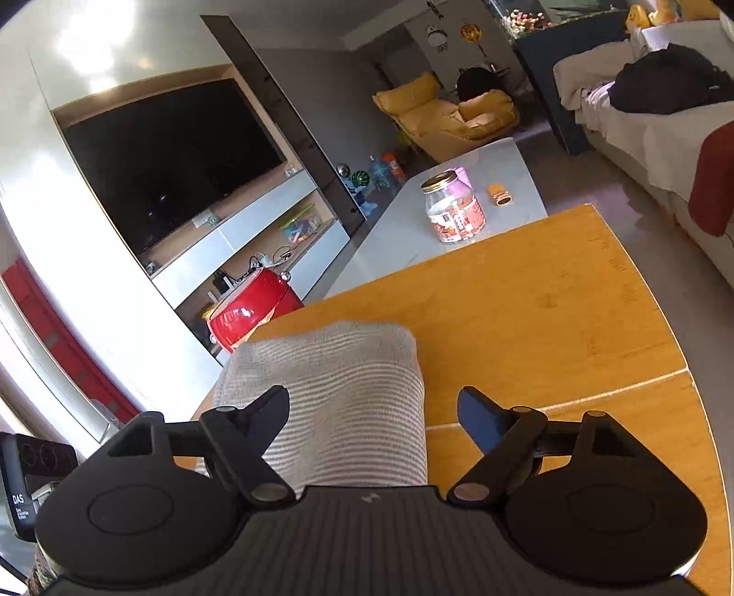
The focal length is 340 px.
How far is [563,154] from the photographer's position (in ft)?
6.43

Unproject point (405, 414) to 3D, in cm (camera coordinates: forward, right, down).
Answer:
(17.7, 1.9, 5.5)

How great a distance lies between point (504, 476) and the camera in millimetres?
58

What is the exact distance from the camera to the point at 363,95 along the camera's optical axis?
4432 millimetres

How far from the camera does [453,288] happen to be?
35.7 cm

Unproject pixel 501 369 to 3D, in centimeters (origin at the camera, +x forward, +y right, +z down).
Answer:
(23.1, 9.4, 4.2)

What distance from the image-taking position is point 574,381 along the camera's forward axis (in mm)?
186

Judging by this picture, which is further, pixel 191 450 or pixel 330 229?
pixel 330 229

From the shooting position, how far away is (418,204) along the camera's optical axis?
116.5 centimetres

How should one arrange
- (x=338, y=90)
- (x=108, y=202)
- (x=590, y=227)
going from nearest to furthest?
(x=590, y=227) < (x=108, y=202) < (x=338, y=90)

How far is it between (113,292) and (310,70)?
141.67 inches

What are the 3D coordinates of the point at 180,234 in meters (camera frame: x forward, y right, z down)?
(1.802, -1.146, -0.466)

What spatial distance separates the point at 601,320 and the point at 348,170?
3.44m

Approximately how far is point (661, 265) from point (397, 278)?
3.192 ft

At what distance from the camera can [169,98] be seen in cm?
175.5

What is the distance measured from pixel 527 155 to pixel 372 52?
424.6cm

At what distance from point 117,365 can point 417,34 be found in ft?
20.18

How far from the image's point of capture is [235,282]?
7.285ft

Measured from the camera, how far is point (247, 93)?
7.685 ft

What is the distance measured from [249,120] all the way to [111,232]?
1602 millimetres

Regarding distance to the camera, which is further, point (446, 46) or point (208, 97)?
point (446, 46)

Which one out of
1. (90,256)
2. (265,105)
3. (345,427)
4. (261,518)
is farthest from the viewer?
(265,105)

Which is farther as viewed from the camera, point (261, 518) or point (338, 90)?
point (338, 90)
